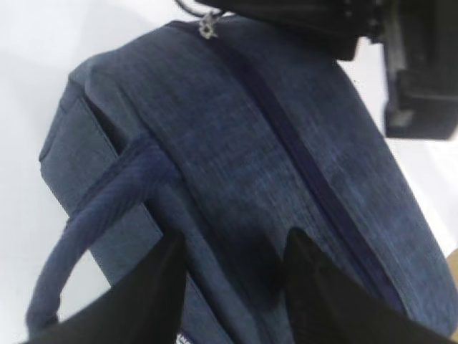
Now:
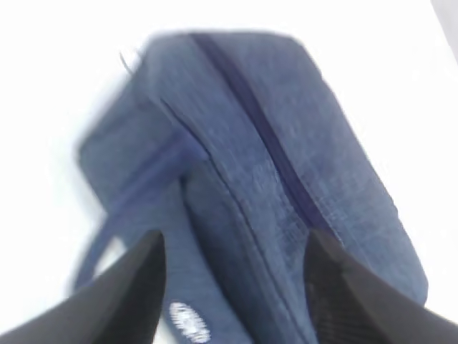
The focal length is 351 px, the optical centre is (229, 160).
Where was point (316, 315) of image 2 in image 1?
on the gripper
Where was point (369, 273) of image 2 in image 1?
on the gripper
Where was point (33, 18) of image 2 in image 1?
out of view
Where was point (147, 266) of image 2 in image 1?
on the gripper
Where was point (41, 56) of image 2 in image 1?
out of view
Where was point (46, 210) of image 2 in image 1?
[22, 125]
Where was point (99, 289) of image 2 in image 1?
on the gripper
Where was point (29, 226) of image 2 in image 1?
[9, 141]
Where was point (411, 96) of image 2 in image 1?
out of view
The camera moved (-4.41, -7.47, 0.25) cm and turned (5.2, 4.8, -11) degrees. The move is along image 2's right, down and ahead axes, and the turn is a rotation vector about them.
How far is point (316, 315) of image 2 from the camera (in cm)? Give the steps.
Same point in image 1: it moves with the camera, so can't triangulate
Estimated depth: about 10.6 cm
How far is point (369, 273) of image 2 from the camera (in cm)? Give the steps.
Same point in image 1: it moves with the camera, so can't triangulate
Estimated depth: about 9.0 cm
